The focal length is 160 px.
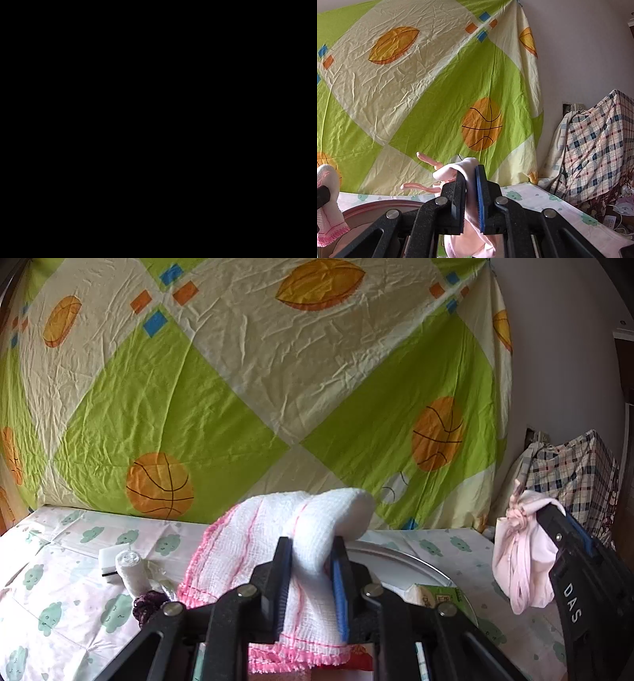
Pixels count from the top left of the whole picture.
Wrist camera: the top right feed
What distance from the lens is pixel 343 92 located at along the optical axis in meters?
0.32

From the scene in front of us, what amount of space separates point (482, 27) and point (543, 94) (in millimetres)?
337

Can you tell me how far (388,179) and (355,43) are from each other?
0.44m

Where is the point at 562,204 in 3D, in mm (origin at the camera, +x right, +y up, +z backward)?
(253, -216, -363)

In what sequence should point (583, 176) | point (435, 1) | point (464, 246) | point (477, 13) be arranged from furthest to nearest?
1. point (583, 176)
2. point (477, 13)
3. point (435, 1)
4. point (464, 246)

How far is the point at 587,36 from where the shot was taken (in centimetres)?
65.1

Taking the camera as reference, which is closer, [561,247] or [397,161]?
[561,247]

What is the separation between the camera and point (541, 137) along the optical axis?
0.58m

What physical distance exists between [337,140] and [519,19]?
2.528 ft

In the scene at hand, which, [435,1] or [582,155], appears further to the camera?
[582,155]

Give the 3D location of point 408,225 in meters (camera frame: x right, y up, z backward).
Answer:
(-0.033, -0.048, -0.062)

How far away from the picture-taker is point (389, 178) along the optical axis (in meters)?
0.42

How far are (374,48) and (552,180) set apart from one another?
757 millimetres

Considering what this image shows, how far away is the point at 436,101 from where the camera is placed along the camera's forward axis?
434 mm

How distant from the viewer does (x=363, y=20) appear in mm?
315

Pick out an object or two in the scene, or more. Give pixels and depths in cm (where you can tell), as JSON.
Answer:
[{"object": "pale pink garment", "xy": [467, 239]}, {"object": "round metal basin", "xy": [375, 208]}, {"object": "checked cloth", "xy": [602, 147], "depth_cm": 46.9}]

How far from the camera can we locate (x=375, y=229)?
49 mm

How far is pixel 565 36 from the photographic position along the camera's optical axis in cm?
59.3
